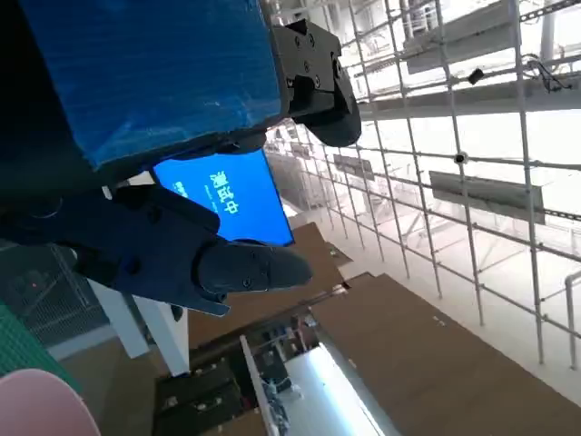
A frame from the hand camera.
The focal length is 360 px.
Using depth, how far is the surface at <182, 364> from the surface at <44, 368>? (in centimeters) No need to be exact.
63 centimeters
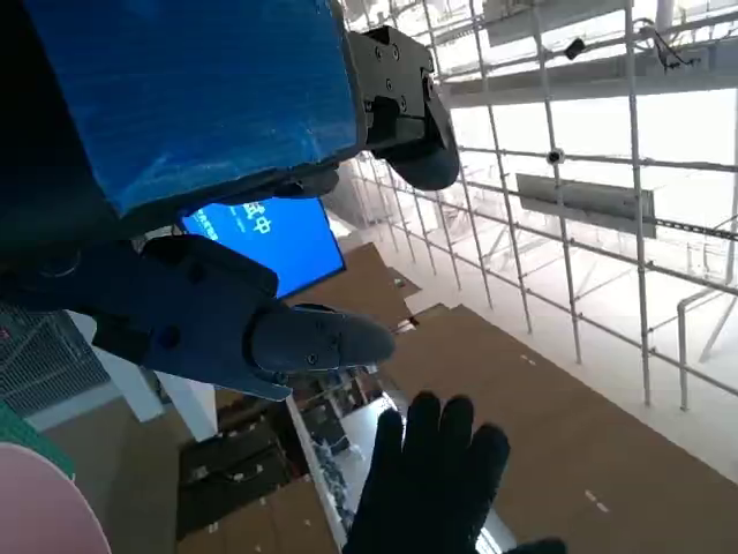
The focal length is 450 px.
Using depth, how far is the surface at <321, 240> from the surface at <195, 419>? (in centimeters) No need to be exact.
53 centimeters
